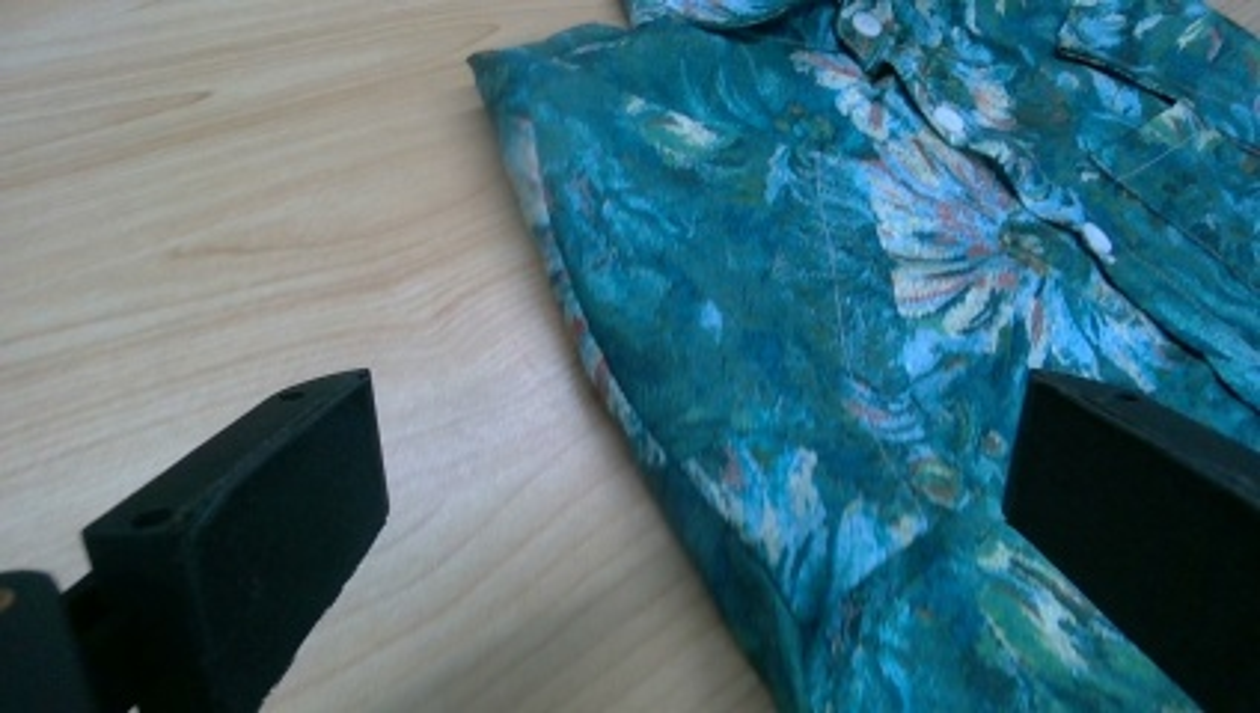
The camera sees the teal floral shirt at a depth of 20 cm.
